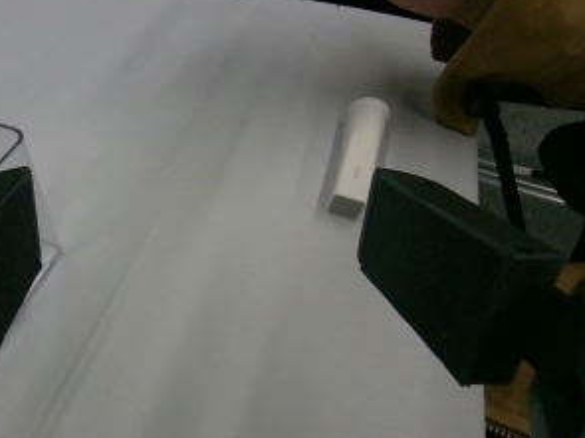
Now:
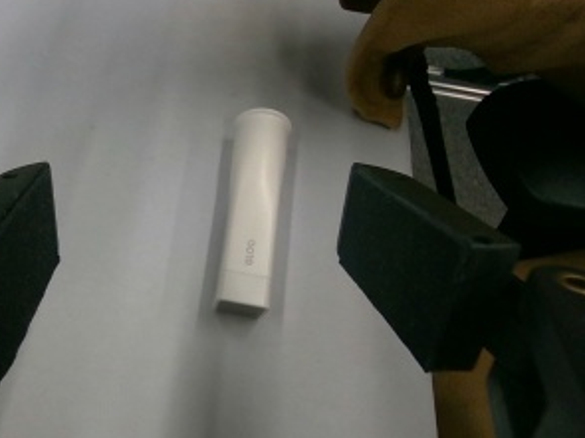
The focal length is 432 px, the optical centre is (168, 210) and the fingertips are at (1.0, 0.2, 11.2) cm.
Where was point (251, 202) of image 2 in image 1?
[360, 144]
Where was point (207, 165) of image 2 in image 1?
[325, 135]
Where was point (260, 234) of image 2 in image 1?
[365, 162]
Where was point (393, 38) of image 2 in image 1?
[471, 69]
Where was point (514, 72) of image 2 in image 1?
[561, 103]
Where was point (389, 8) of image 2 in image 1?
[469, 48]
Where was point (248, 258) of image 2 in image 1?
[355, 175]
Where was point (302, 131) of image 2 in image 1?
[396, 125]
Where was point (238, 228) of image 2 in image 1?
[349, 159]
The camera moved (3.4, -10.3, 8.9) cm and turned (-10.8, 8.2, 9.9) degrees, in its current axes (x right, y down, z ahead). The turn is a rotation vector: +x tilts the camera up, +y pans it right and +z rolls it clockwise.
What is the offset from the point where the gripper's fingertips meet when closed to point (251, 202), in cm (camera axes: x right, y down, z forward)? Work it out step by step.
In image 1: (360, 144)
Lens distortion: small
Without the rotation = (360, 144) rotated by (10.8, -8.2, -9.9) degrees = (277, 35)
Shift in y = 35 − 202 = -167 px
Pixels from centre = 35 − 210 = -175 px
Depth = (focal length × move down − pixels from centre × move ahead) ÷ shift = (432 × (-10.3) − (-175) × 8.9) ÷ (-167) = (-4449.6 − (-1557.5)) ÷ (-167) = -2892.1 ÷ (-167) = 17.3 cm
Right of the camera = (x − centre x) × depth ÷ focal length = (251 − 168) × 17.3 ÷ 432 = 3.3 cm
Down from the camera = (y − centre y) × depth ÷ focal length = (202 − 210) × 17.3 ÷ 432 = -0.3 cm
Offset = (right, down, depth) − fingertips = (3.3, -0.3, 17.3) − (1.0, 0.2, 11.2) = (2.3, -0.5, 6.1) cm
Between the fingers? no
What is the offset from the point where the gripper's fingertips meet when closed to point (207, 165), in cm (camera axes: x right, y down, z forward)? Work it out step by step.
In image 1: (325, 135)
Lens distortion: small
Without the rotation = (325, 135) rotated by (10.8, -8.2, -9.9) degrees = (243, 31)
Shift in y = 31 − 165 = -134 px
Pixels from centre = 31 − 210 = -179 px
Depth = (focal length × move down − pixels from centre × move ahead) ÷ shift = (432 × (-10.3) − (-179) × 8.9) ÷ (-134) = (-4449.6 − (-1593.1)) ÷ (-134) = -2856.5 ÷ (-134) = 21.3 cm
Right of the camera = (x − centre x) × depth ÷ focal length = (207 − 168) × 21.3 ÷ 432 = 1.9 cm
Down from the camera = (y − centre y) × depth ÷ focal length = (165 − 210) × 21.3 ÷ 432 = -2.2 cm
Offset = (right, down, depth) − fingertips = (1.9, -2.2, 21.3) − (1.0, 0.2, 11.2) = (0.9, -2.4, 10.1) cm
Between the fingers? no
